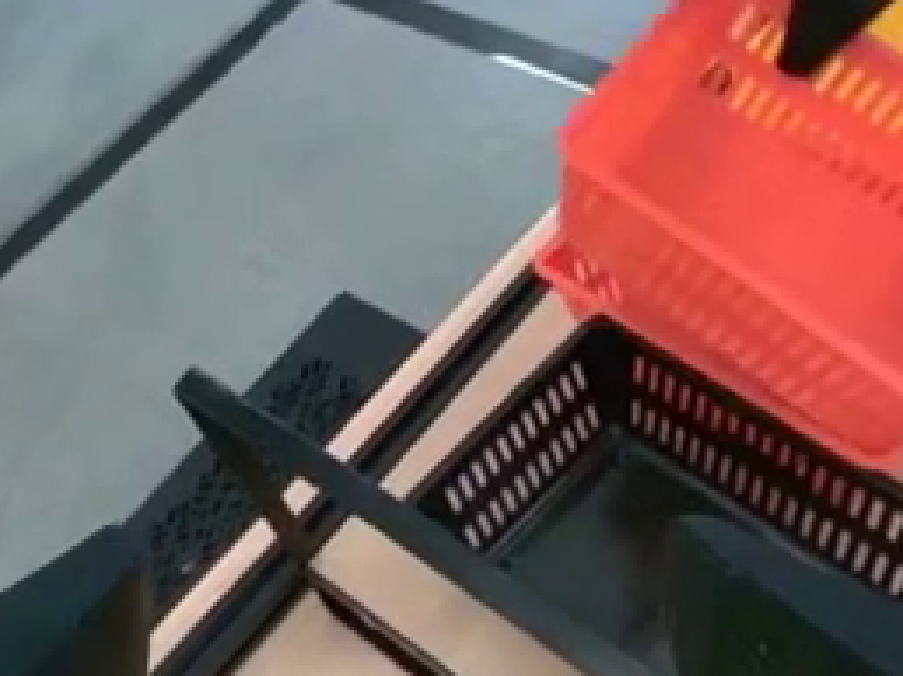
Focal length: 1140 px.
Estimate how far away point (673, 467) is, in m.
0.455
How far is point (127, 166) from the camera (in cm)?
210.2
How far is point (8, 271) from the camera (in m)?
2.021
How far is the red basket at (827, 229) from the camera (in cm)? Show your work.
Real size ≈ 12.5 cm
Opposite edges: (727, 384), (902, 57)
Size in pixels = √((902 − 727)² + (384 − 57)²) = 371 px
Depth = focal length × real size ÷ size in pixels = 1140 × 12.5 ÷ 371 = 38.4 cm
